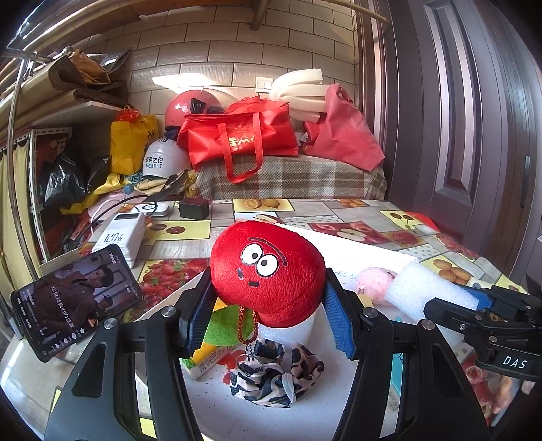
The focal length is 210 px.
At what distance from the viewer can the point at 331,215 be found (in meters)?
0.531

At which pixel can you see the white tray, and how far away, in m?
[369,261], 0.293 m

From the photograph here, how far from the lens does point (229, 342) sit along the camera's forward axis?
0.107 m

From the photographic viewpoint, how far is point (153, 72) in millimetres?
730

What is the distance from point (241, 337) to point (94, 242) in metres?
0.376

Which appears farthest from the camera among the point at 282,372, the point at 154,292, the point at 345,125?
the point at 345,125

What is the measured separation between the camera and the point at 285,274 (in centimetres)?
8.7

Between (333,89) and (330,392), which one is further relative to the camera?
(333,89)

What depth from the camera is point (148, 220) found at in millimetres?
429

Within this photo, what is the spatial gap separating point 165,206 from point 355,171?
0.640 m

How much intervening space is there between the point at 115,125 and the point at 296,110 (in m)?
0.704

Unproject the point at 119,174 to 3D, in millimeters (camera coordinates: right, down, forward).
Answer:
(-606, -196, 680)

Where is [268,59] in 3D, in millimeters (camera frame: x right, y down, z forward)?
(2, -824, 824)

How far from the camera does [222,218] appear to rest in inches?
18.46

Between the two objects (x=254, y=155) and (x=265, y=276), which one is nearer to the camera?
(x=265, y=276)

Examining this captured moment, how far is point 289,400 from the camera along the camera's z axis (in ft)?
0.338

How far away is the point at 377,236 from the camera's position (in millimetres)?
423

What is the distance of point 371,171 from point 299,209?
1.239 feet
